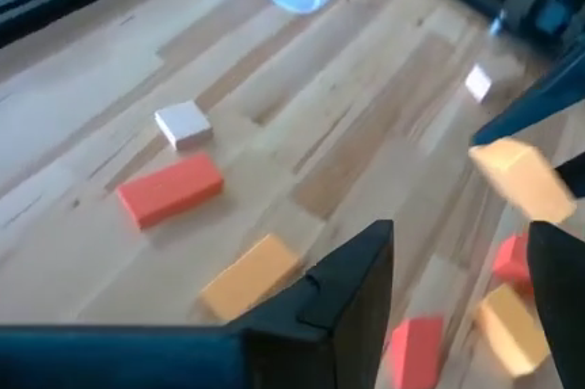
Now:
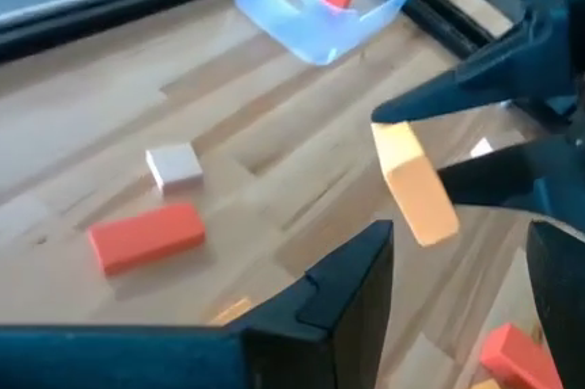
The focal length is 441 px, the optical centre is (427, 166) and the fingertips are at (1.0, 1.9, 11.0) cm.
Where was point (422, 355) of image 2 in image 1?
[438, 272]
